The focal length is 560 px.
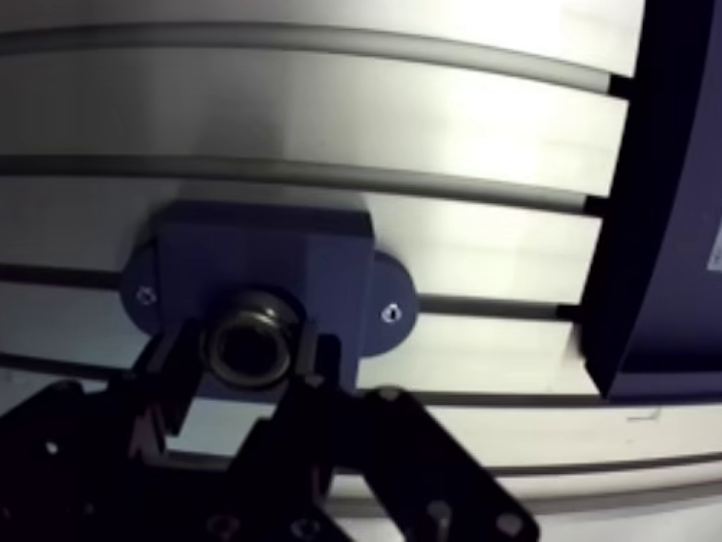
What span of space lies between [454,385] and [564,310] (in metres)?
0.060

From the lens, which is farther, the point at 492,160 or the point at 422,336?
the point at 422,336

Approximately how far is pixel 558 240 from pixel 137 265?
0.550 feet

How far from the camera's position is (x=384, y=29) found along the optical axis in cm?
17.6

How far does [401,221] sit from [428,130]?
3.7cm

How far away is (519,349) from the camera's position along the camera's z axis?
239 millimetres

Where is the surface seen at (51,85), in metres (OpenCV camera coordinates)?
(-0.116, -0.071, 0.176)

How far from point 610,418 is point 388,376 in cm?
12.5

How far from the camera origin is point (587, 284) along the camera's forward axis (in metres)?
0.232

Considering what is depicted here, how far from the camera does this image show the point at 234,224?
18.4 cm

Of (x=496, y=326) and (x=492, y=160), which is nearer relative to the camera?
(x=492, y=160)

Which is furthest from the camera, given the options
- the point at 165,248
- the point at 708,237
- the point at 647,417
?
the point at 647,417

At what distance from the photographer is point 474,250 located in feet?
0.708

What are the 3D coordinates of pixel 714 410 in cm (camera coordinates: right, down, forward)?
(20.8, 8.0, 26.9)

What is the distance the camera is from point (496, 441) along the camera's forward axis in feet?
0.864

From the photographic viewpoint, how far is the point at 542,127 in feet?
0.636

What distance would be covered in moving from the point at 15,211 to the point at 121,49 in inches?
3.29

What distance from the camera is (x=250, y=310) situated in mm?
173

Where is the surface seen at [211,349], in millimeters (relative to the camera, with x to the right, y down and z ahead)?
(-48, 25, 172)

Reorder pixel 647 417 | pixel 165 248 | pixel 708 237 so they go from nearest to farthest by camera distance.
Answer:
pixel 165 248, pixel 708 237, pixel 647 417

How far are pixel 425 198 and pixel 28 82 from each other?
0.160m

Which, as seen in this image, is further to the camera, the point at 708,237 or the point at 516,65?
the point at 708,237

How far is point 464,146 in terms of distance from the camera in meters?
0.196
